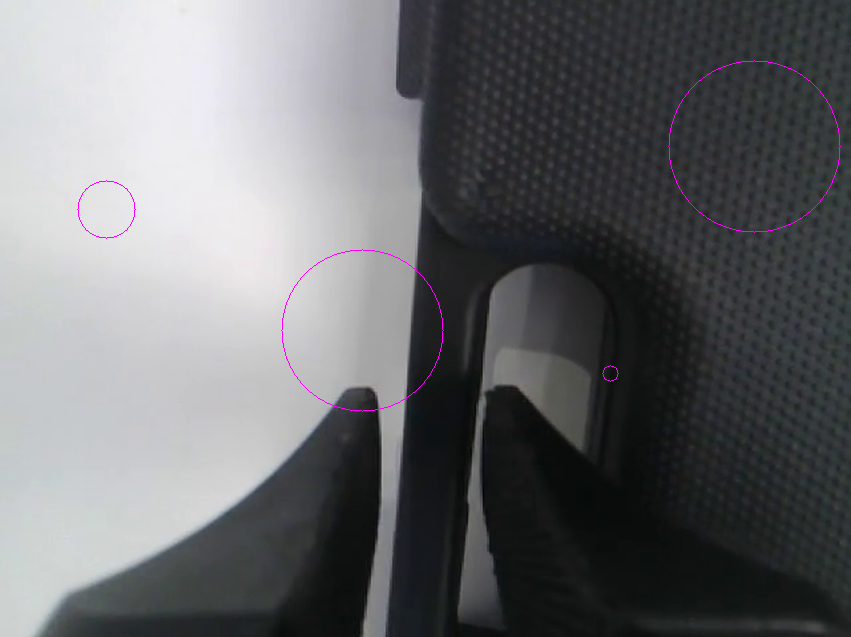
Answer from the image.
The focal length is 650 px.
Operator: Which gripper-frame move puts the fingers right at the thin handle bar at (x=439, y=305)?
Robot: Right 0.1 inches, up 1.0 inches and forward 0.4 inches
